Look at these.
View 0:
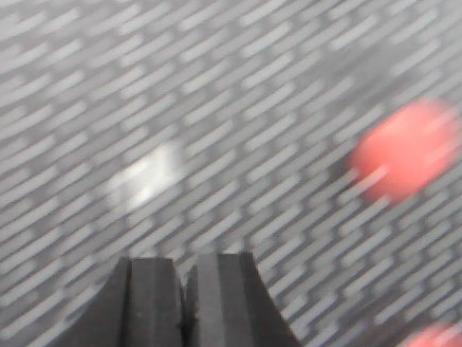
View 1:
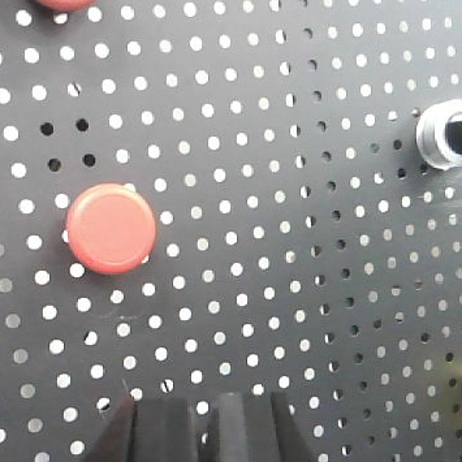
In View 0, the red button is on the right.
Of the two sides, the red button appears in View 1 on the left.
